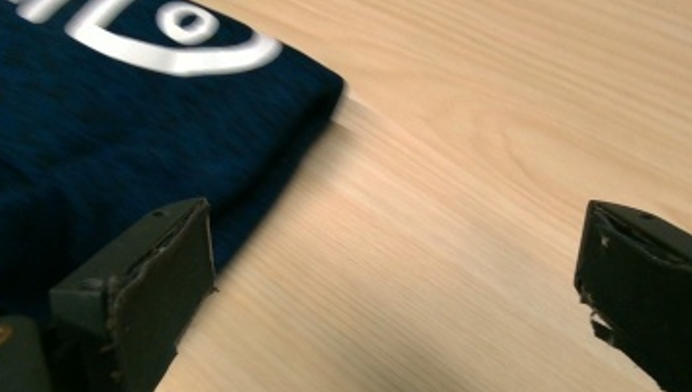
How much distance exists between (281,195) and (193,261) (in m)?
0.091

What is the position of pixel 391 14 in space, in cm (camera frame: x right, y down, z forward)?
(2.5, -9.8, 22.9)

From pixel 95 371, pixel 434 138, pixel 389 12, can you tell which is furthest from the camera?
pixel 389 12

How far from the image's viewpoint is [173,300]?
0.078m

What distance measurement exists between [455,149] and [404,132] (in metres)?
0.024

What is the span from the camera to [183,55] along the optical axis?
171mm

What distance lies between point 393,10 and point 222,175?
0.137 metres

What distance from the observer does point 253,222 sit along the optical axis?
166mm

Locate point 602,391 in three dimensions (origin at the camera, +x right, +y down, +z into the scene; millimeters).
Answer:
(82, 62, 134)

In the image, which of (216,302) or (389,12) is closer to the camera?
(216,302)

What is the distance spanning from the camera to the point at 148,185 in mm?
156

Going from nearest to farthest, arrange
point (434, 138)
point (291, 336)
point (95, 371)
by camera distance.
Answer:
point (95, 371) < point (291, 336) < point (434, 138)

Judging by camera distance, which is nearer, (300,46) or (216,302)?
(216,302)

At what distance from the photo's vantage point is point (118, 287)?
0.063 meters

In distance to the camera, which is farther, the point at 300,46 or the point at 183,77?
the point at 300,46

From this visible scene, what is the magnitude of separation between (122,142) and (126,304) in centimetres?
11.5

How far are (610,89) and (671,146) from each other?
3.7cm

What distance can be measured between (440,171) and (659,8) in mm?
164

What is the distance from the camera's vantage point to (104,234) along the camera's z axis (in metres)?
0.147

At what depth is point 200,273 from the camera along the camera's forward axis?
89 mm

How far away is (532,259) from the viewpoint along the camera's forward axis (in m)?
0.156

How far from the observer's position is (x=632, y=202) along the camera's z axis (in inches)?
6.52

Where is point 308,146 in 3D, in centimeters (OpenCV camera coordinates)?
(-1.6, -2.2, 18.4)
